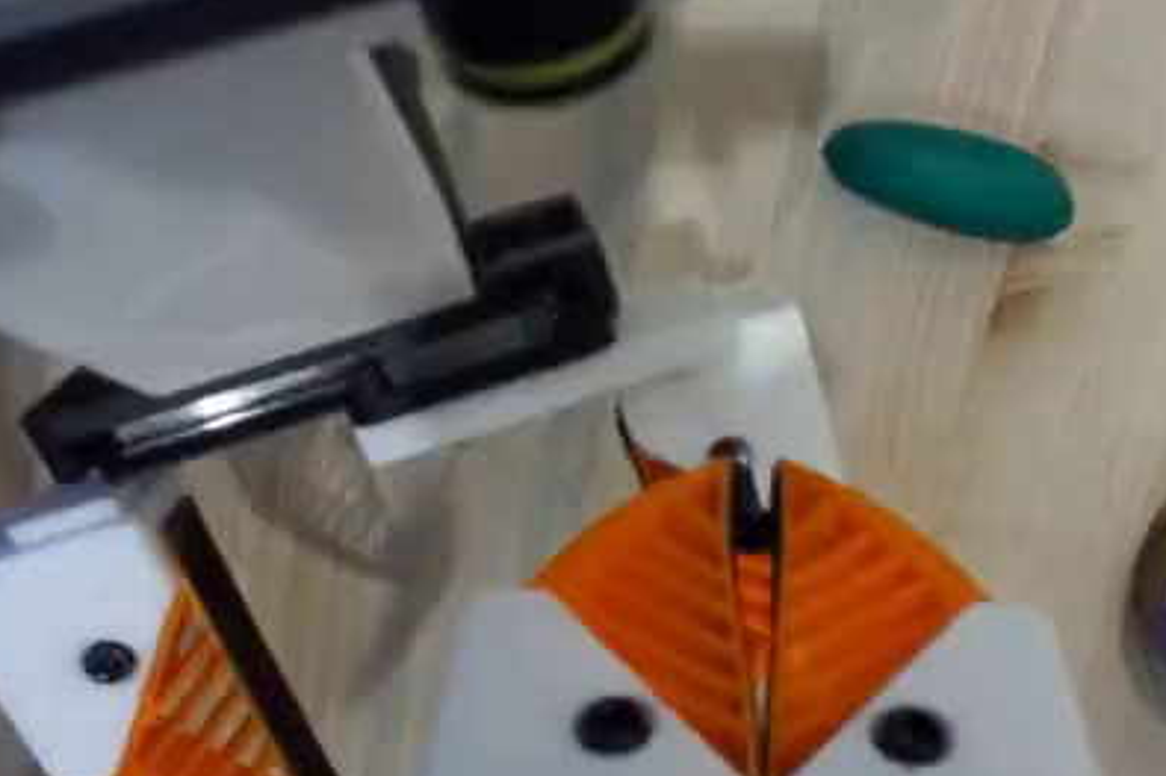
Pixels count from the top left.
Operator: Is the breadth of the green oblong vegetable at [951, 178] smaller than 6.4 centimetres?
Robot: Yep.
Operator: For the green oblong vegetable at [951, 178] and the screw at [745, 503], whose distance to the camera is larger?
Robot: The green oblong vegetable is farther.
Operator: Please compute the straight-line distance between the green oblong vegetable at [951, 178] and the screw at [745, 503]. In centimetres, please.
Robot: That's roughly 19.7 centimetres.
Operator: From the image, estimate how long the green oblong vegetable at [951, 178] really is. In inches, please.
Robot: 3.5 inches, roughly.
